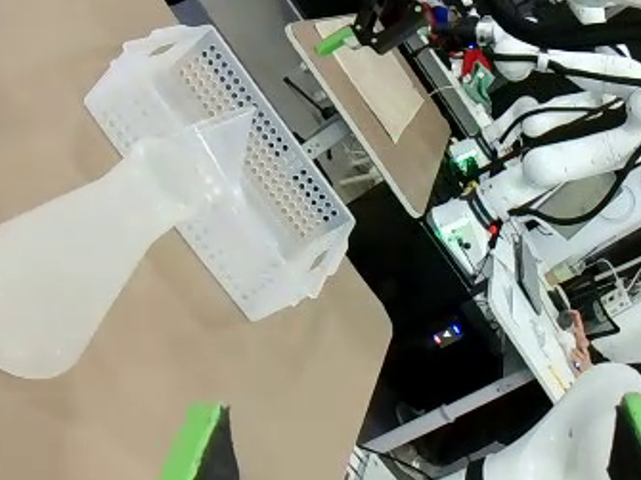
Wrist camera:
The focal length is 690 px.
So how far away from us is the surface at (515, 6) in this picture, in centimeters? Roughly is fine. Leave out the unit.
58

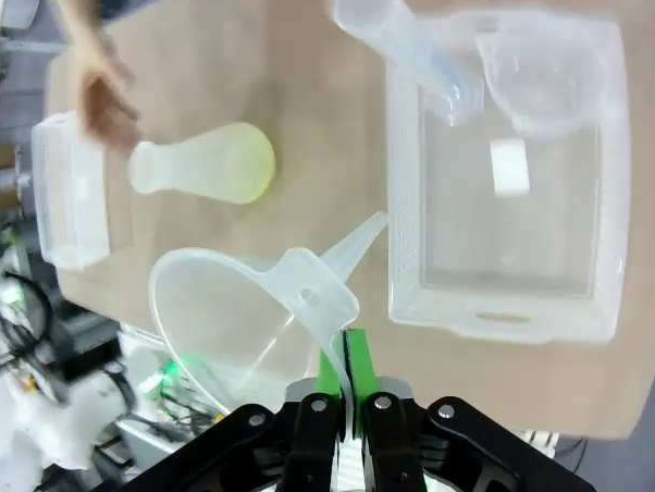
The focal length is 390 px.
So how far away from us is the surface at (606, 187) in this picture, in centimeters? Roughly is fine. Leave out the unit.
32

